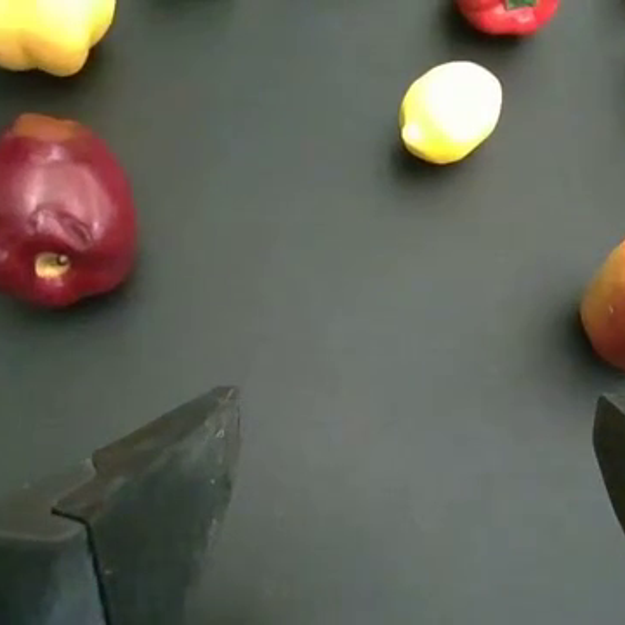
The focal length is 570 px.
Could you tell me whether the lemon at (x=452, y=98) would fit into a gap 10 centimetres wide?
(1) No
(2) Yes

2

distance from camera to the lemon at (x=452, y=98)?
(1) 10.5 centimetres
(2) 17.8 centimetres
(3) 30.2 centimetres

3

